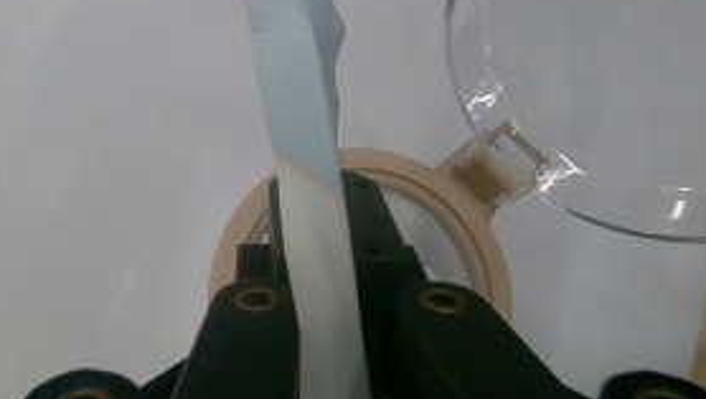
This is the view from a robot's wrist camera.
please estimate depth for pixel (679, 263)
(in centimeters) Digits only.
27.9
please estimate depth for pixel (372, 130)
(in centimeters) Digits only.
25.9
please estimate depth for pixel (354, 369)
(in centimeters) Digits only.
8.1
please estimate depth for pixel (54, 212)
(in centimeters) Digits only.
21.6
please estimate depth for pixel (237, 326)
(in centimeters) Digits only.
7.1
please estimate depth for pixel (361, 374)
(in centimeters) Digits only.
8.1
